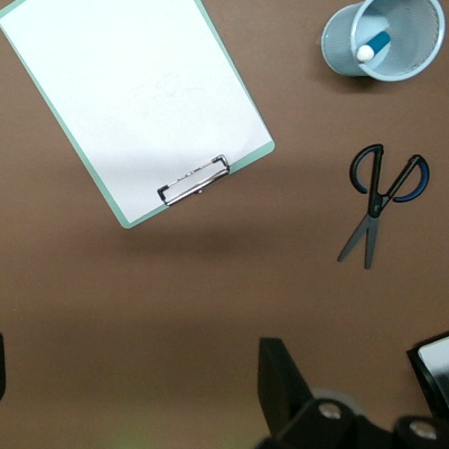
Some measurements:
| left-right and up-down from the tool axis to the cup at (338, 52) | right 202 millimeters; up 172 millimeters |
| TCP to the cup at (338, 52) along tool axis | 319 millimeters |
